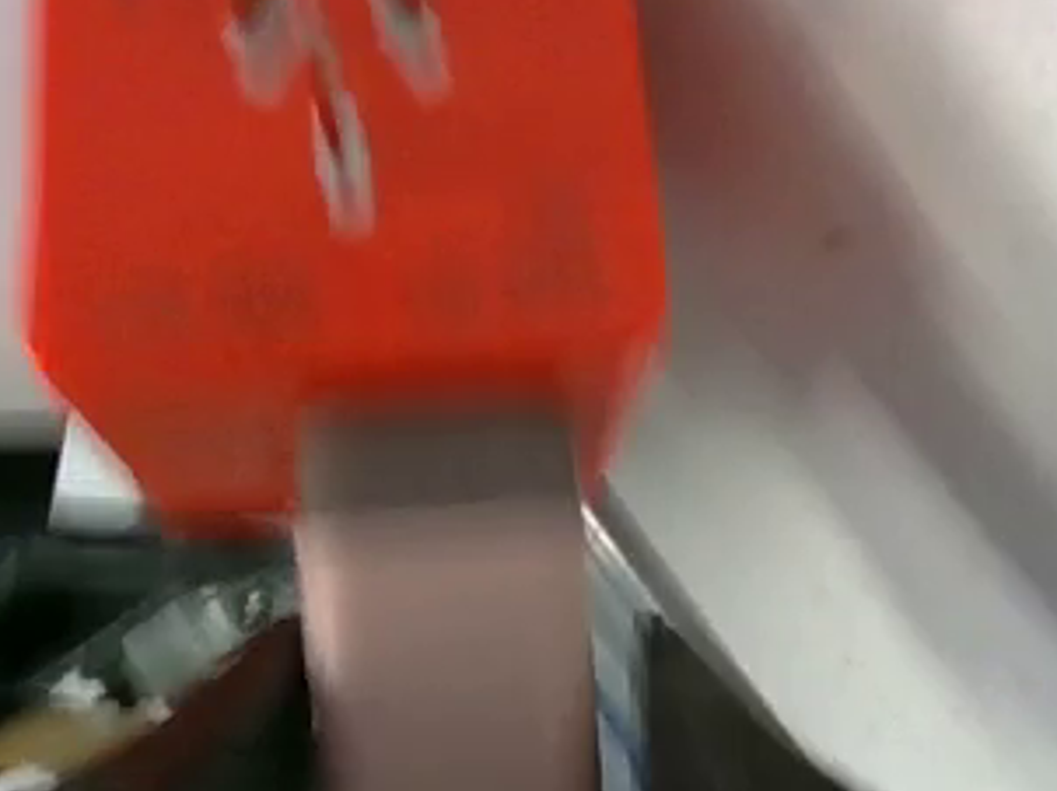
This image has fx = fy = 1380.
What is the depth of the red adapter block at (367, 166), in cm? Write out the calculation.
Actual size ≈ 5.7 cm
Edge pixels: (37, 189), (648, 148)
Size in pixels = √((648 − 37)² + (189 − 148)²) = 612 px
Distance = focal length × actual size ÷ size in pixels = 1380 × 5.7 ÷ 612 = 12.9 cm
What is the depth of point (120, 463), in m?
0.140
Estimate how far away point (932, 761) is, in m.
0.206
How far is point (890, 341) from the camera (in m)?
0.157
